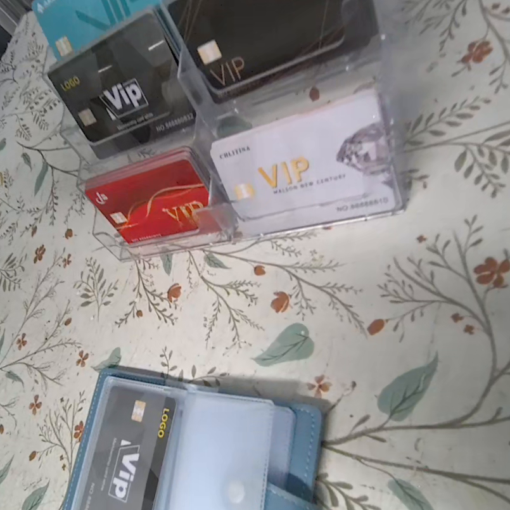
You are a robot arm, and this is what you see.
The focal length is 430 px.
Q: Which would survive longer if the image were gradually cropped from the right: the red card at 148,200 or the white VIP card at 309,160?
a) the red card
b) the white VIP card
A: a)
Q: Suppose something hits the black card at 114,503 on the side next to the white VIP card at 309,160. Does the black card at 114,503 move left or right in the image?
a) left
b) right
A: a)
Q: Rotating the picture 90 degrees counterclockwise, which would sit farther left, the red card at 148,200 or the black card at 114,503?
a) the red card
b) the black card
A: a)
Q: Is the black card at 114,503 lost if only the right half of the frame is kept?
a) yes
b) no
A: a)
